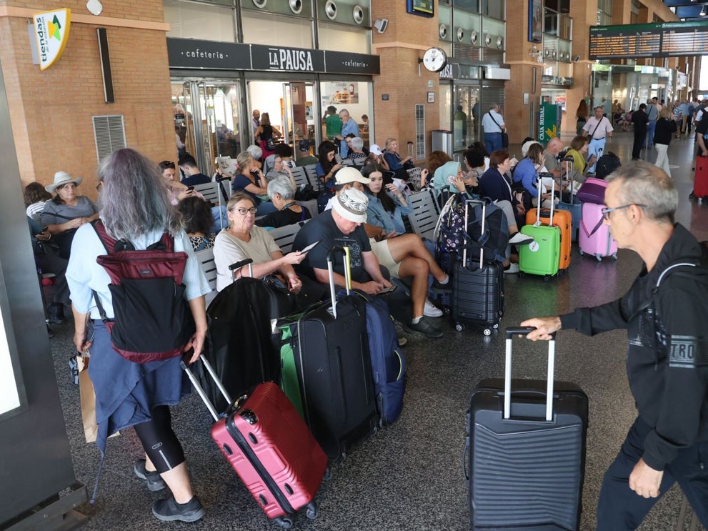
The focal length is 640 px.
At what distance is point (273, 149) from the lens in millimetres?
13052

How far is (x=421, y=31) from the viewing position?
57.1 ft

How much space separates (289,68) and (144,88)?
4249 mm

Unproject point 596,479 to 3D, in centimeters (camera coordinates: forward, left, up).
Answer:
(327, -125, -110)

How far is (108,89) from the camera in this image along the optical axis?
376 inches

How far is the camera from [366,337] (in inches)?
141

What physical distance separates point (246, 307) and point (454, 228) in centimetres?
256

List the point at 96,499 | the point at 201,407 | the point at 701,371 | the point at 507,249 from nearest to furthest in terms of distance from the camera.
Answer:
1. the point at 701,371
2. the point at 96,499
3. the point at 201,407
4. the point at 507,249

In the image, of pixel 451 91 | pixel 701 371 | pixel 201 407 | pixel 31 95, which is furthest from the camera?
pixel 451 91

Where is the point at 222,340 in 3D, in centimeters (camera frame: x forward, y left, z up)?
(351, 71, -41)

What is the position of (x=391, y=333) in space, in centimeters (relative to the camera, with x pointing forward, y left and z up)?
(370, -22, -39)

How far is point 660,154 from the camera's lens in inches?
548

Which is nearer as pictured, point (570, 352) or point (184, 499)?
point (184, 499)

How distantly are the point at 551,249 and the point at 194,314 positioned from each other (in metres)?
4.93

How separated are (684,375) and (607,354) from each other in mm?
3246

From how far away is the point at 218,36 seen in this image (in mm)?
12512

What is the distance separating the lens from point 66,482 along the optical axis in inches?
93.7

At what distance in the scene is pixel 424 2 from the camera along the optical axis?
17319mm

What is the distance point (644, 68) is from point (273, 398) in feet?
130

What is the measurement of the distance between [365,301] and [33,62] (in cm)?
720

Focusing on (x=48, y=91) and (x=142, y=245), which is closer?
(x=142, y=245)

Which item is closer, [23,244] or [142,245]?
[23,244]

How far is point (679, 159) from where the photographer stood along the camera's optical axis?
19.8 m
